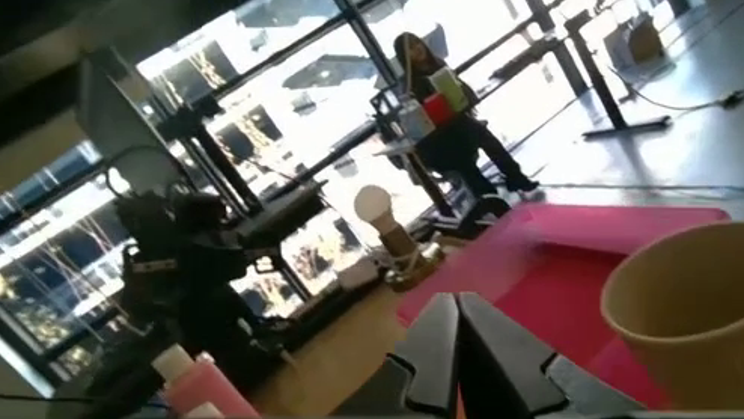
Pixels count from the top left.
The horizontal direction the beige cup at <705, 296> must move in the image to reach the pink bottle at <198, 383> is left.
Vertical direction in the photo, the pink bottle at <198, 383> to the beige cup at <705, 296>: up.
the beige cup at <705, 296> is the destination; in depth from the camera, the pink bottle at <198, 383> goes closer
